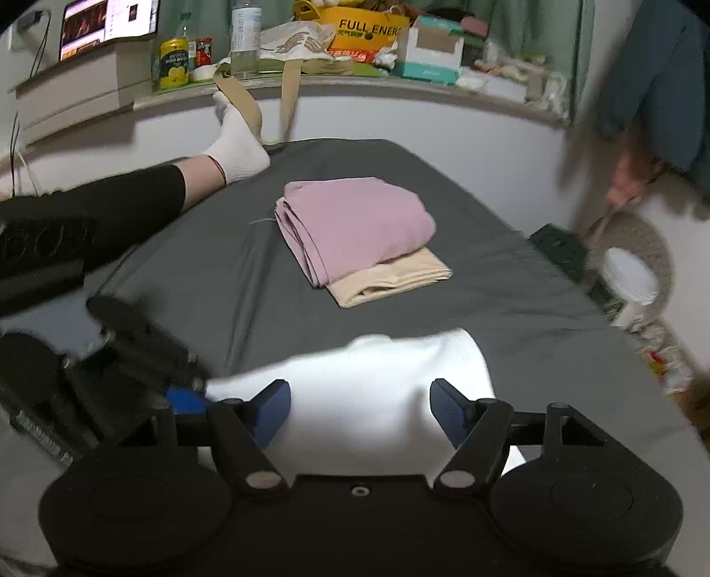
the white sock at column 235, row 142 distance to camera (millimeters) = 488
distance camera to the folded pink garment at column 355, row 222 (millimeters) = 352
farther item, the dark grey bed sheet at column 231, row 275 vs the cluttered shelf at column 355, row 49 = cluttered shelf
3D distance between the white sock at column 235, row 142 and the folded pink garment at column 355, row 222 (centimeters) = 31.4
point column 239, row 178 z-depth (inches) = 19.6
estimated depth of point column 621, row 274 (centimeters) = 84.0
